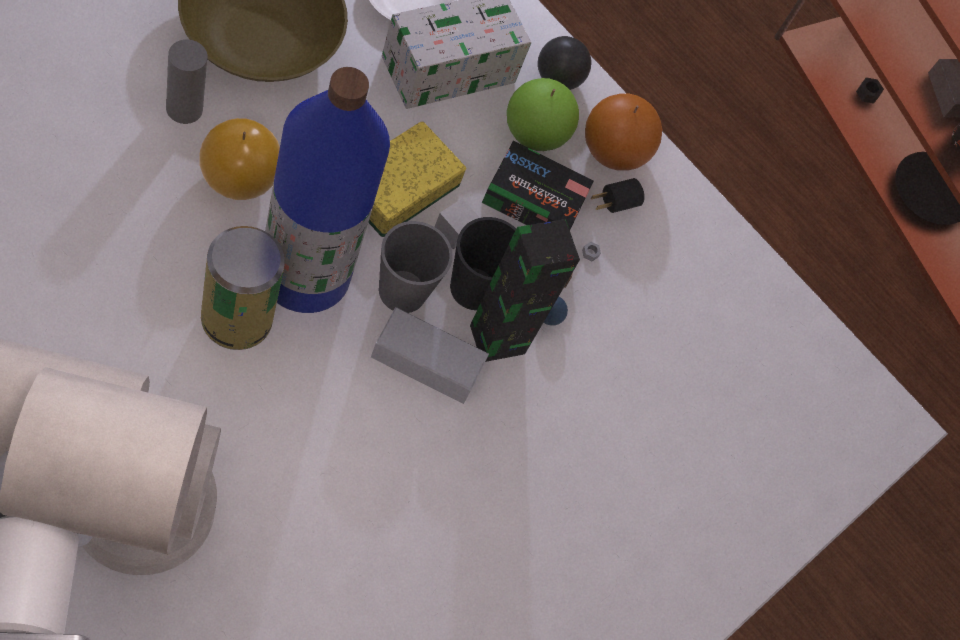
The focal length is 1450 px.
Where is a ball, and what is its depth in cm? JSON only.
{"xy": [565, 61], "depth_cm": 149.6}
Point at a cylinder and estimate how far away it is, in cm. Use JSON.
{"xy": [186, 81], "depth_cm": 136.2}
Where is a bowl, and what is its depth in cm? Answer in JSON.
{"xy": [266, 34], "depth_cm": 148.8}
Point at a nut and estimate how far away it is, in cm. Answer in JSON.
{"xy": [594, 249], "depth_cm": 146.0}
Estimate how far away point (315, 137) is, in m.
1.140
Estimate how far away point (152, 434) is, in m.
0.851
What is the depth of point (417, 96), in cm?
147.5
